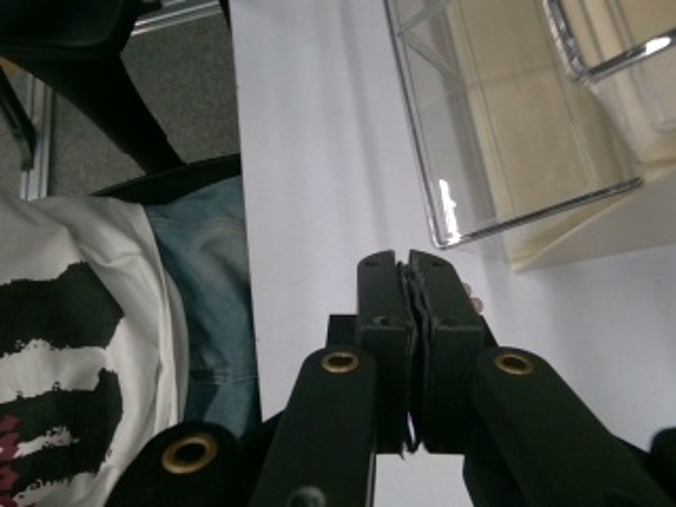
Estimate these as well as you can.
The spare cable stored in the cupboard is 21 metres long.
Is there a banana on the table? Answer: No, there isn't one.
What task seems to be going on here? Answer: A gripper working near clear containers
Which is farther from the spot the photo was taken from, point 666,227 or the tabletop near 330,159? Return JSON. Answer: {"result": "tabletop near 330,159"}
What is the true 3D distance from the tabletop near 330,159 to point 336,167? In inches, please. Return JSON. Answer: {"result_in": 0.3}
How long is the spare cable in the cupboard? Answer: 21 metres
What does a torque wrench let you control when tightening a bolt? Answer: How much turning force is applied
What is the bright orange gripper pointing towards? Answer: The gripper is black, not orange; it points toward the table.
